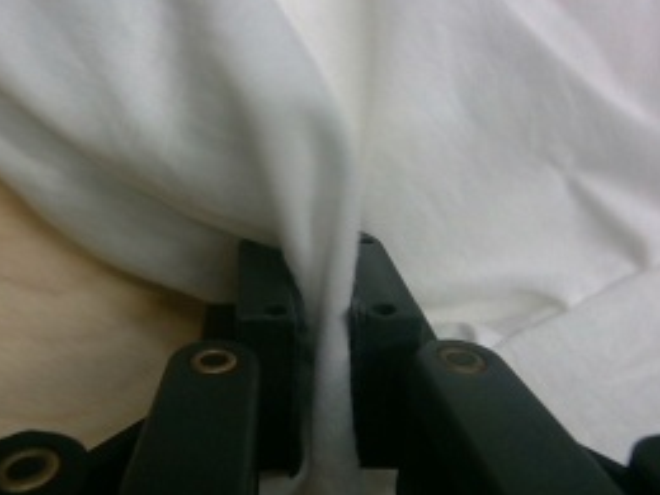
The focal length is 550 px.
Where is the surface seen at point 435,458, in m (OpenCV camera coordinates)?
(0.012, 0.025, 0.066)

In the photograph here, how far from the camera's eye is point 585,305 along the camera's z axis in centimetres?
12.6

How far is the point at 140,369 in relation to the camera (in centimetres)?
9.1

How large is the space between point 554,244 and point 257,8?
79 millimetres

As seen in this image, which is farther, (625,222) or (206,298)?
(625,222)

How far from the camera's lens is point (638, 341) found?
0.127m

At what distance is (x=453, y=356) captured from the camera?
75 millimetres

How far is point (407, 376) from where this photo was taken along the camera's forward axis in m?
0.080

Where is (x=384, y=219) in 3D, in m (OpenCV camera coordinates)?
(0.010, -0.006, 0.114)

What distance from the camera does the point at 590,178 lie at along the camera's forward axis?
139 mm

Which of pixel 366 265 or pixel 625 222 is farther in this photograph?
pixel 625 222

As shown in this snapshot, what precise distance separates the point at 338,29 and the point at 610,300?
0.085 m

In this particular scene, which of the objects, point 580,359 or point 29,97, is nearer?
point 29,97

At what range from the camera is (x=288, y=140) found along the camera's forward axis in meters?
0.093

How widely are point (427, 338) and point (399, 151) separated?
0.168 feet

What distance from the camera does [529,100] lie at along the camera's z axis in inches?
5.53

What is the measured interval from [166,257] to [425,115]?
0.219 feet

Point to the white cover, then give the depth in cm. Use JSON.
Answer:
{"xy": [323, 295], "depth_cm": 8.7}
